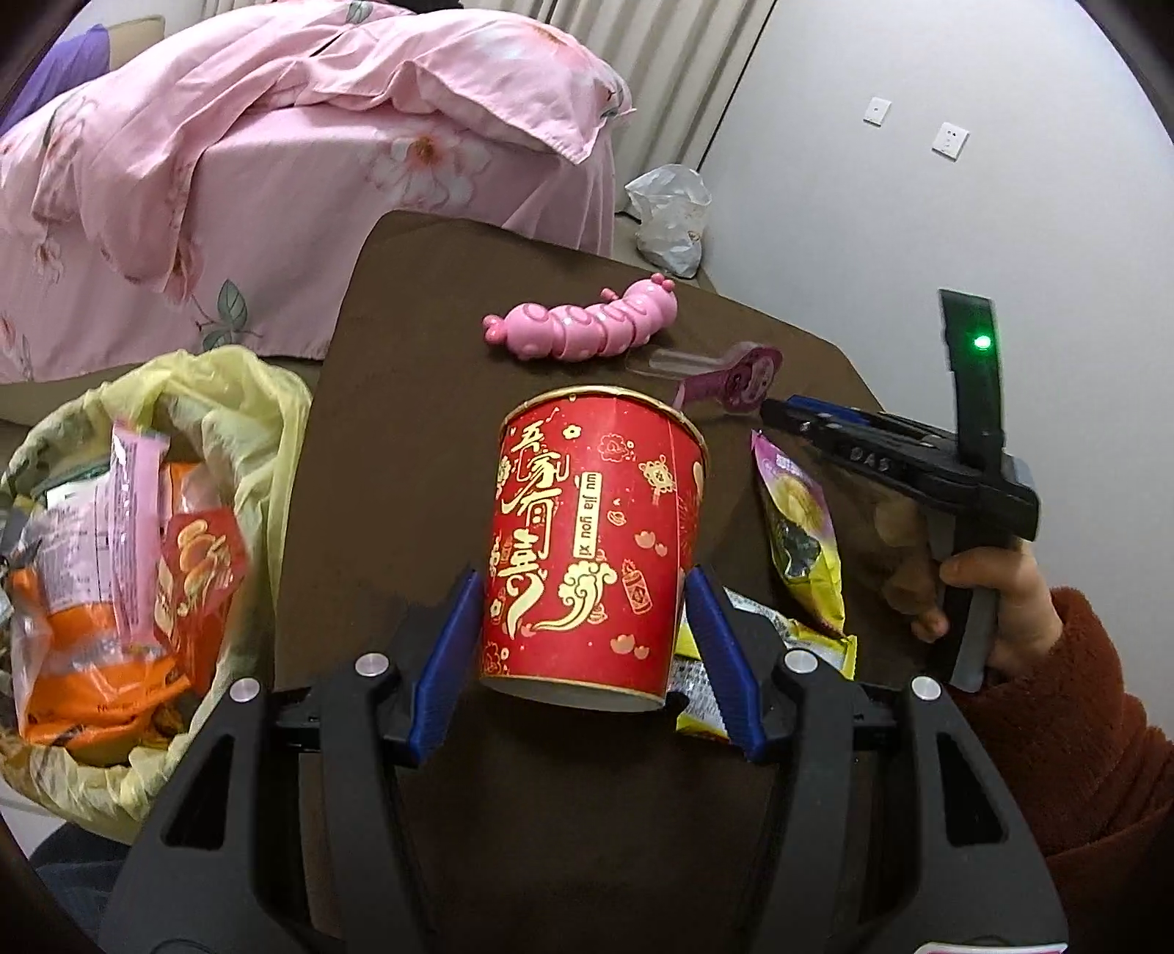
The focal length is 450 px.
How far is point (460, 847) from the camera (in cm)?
9.2
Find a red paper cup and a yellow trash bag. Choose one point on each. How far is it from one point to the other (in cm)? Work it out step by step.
Red paper cup: at (601, 472), depth ~ 11.5 cm
Yellow trash bag: at (238, 409), depth ~ 17.2 cm
Difference across the image ~ 17.4 cm
Depth difference = 17.2 - 11.5 = 5.7 cm
Straight-line distance = sqrt(difference across the image**2 + depth difference**2) = sqrt(17.4**2 + 5.7**2) = 18.3 cm
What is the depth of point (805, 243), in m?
1.095
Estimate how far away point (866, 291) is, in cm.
87.8
